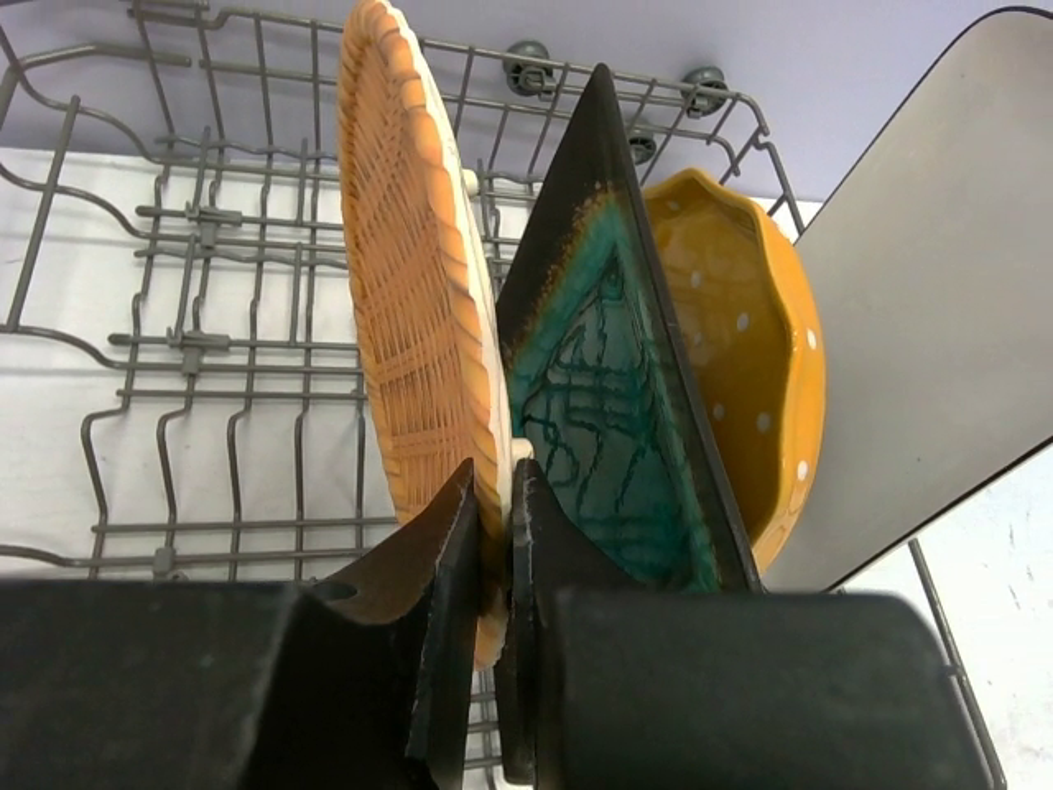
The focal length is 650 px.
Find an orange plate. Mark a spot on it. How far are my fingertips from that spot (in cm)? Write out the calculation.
Where the fingertips would meet: pixel (499, 476), depth: about 14.9 cm
Orange plate: pixel (747, 316), depth: about 23.1 cm
Forward = object depth - fingertip depth = 23.1 - 14.9 = 8.2 cm
Right of the fingertips: about 8.6 cm
Down from the fingertips: about -4.8 cm
Straight-line distance = sqrt(forward^2 + right^2 + down^2) = sqrt(8.2^2 + 8.6^2 + (-4.8)^2) = 12.8 cm
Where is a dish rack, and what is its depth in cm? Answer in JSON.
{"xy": [173, 278], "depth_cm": 36.0}
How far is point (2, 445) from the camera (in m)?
0.303
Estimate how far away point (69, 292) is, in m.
0.344
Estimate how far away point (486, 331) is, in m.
0.116
